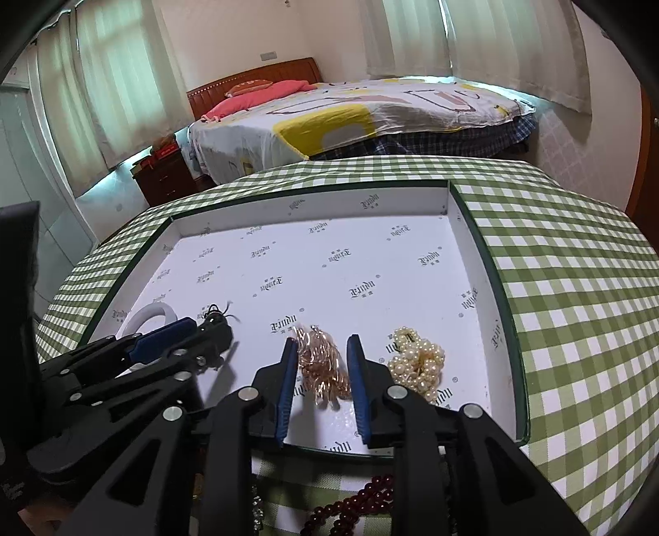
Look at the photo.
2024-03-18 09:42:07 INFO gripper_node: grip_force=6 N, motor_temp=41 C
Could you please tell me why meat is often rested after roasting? Resting lets the juices settle back through the meat, so less is lost when it is carved.
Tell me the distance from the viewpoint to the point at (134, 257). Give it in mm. 231 mm
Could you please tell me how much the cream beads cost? Sorry, the photo can't show their price.
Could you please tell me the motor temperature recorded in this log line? The recorded motor temperature is 41 C.
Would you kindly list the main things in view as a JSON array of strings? ["black gripper", "shallow box with white lining", "shiny copper-coloured bundle", "cream bead cluster", "dark red beads", "white ring-shaped object", "checked tablecloth", "bed", "pillows", "curtains", "bedside cabinet"]
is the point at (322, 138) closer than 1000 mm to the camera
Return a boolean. true
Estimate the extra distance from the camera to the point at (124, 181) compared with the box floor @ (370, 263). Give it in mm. 1496 mm
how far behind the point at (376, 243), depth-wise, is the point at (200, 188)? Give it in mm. 1778 mm
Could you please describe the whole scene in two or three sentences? A black gripper reaches over a table towards a shallow, white-lined box holding a shiny copper-coloured bundle and a cluster of cream beads. The table is covered with a green and white checked cloth, and some dark red beads lie near the gripper. Behind it is a bedroom with a wooden-headboard bed and curtained windows.
